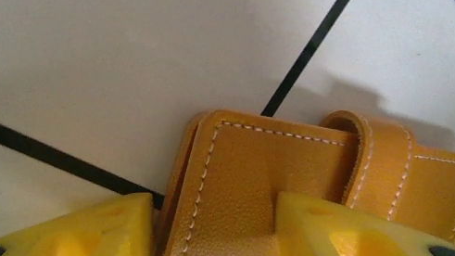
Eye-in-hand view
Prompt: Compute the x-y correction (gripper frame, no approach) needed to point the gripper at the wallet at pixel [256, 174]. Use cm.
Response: 1.0 cm to the right, 1.2 cm up

